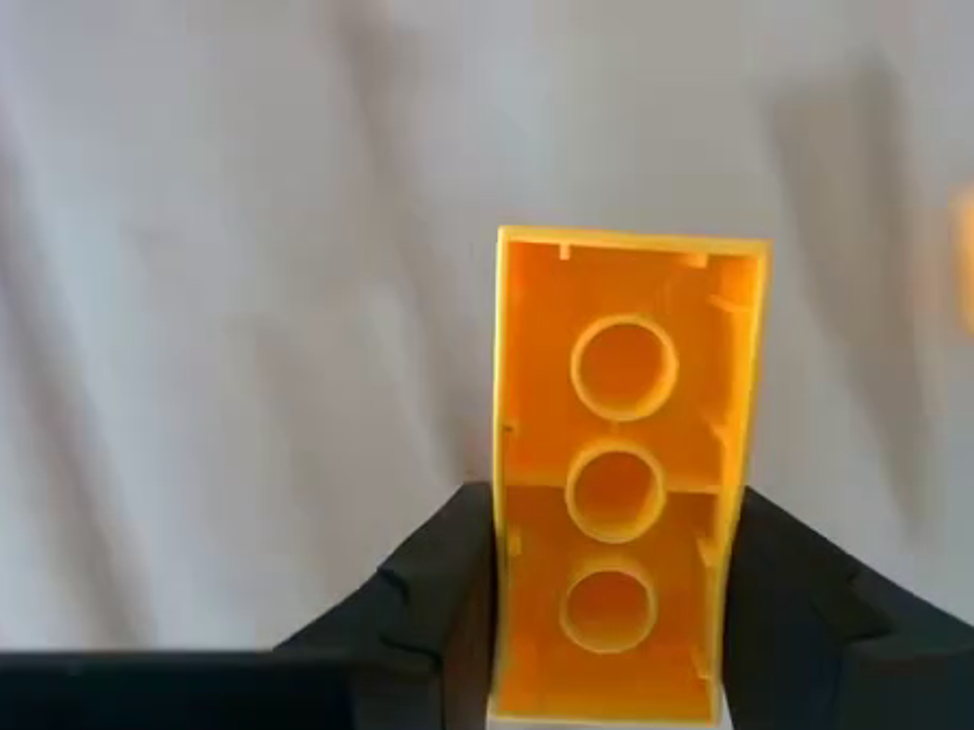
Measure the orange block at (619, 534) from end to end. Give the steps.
Actual span ~ 6.3 cm
Edges: (610, 720), (634, 236)
Apparent span = sqrt((634 - 610)**2 + (720 - 236)**2) = 485 px
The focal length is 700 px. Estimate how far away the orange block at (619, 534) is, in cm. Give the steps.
Distance from the camera = focal length * actual span / apparent span = 700 * 6.3 / 485 = 9.1 cm
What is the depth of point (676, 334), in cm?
8.7
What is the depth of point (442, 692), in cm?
6.0
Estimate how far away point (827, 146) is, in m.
0.165
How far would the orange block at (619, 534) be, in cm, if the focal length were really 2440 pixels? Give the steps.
Distance from the camera = focal length * actual span / apparent span = 2440 * 6.3 / 485 = 31.7 cm
